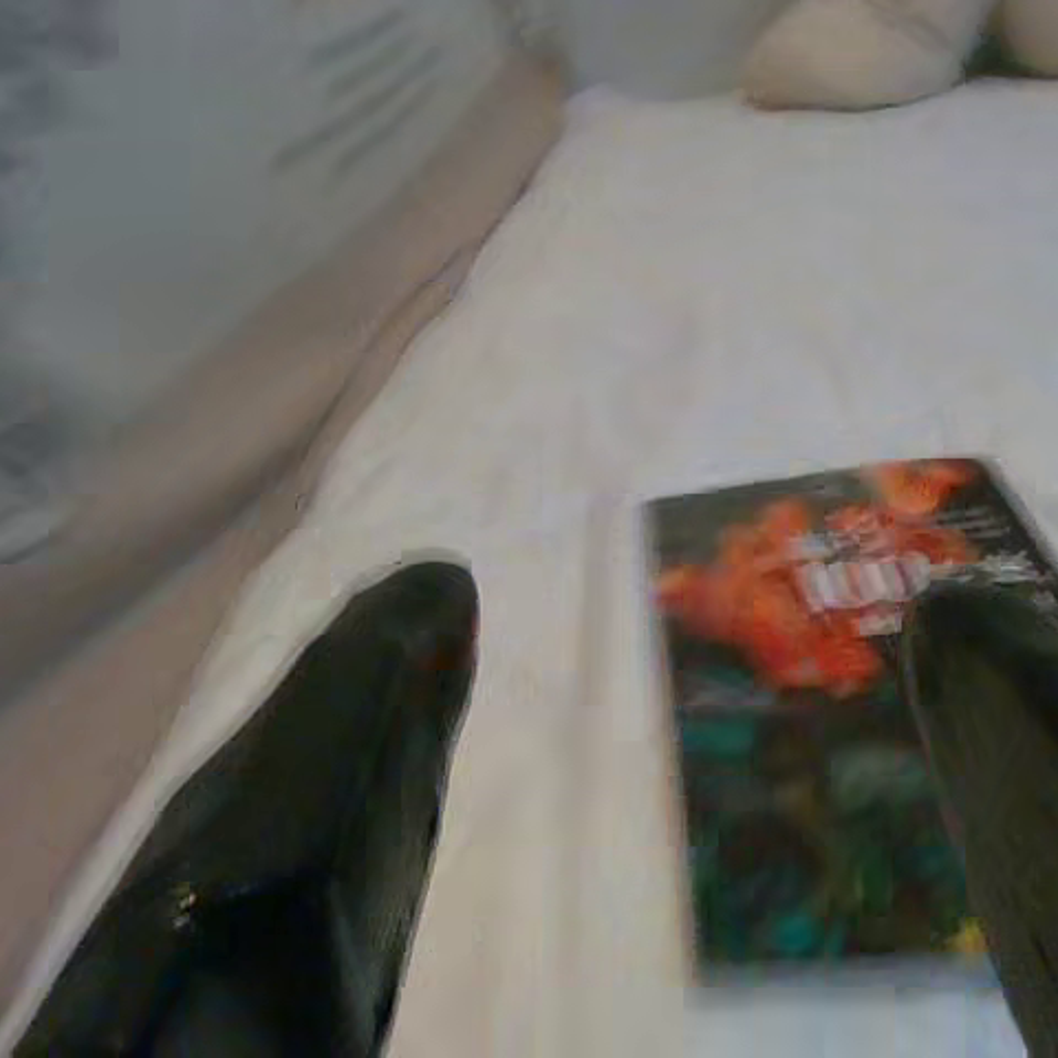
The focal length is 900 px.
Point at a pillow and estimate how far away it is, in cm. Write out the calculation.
Position in the image: (836, 54)
Edges: (752, 55), (968, 55)
Size in pixels = 968 − 752 = 216 px
Actual size ≈ 23.9 cm
Depth = focal length × actual size ÷ size in pixels = 900 × 23.9 ÷ 216 = 99.6 cm
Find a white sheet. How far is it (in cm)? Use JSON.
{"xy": [1045, 276], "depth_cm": 57.2}
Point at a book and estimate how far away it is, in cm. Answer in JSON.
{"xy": [821, 858], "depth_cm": 24.7}
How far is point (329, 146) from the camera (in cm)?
58.2
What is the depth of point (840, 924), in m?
0.23
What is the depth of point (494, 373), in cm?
54.6
